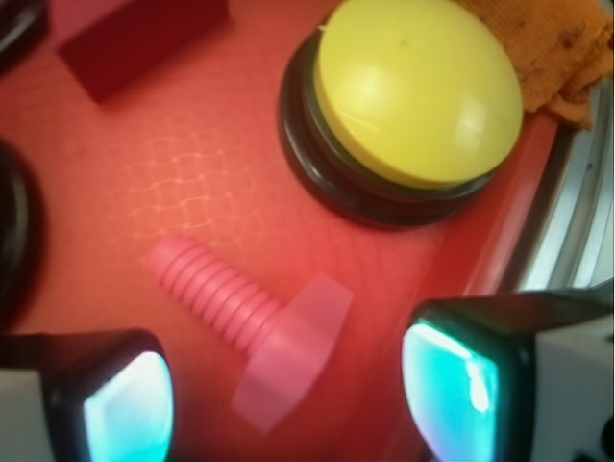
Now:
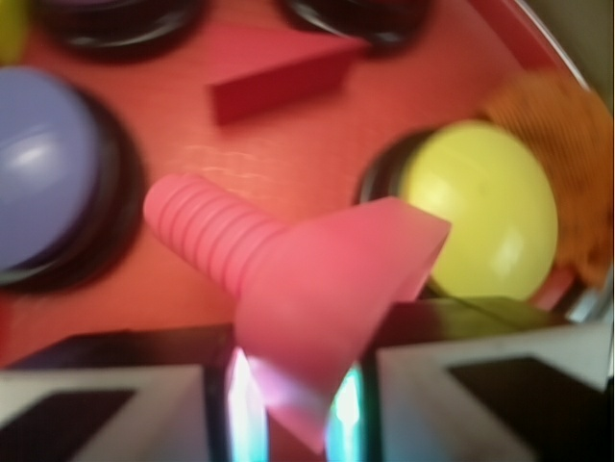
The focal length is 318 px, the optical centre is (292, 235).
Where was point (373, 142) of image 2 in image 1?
[280, 59]
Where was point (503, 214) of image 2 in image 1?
[443, 63]
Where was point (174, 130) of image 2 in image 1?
[54, 126]
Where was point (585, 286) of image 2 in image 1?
[573, 130]
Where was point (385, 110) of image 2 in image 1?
[281, 22]
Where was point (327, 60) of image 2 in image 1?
out of view
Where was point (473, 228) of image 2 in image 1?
[415, 89]
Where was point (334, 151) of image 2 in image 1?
[240, 83]
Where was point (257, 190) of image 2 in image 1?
[166, 154]
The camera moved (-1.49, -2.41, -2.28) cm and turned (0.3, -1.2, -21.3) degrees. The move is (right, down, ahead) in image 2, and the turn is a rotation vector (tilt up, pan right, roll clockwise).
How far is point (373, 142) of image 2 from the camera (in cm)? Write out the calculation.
Match in image 1: (280, 59)
Lens distortion: small
With the camera's turn undone = (280, 59) rotated by (-0.3, 1.2, 21.3) degrees = (351, 70)
Shift in y = 70 - 142 = -72 px
Pixels from centre = 70 - 235 = -165 px
Depth = (focal length × move down - pixels from centre × move ahead) / shift = (318 × (-2.41) - (-165) × (-2.28)) / (-72) = (-766.38 - 376.2) / (-72) = -1142.58 / (-72) = 15.9 cm
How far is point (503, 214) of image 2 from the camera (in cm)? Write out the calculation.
Match in image 1: (443, 63)
Lens distortion: too large to triangulate
Depth ≈ 11.8 cm
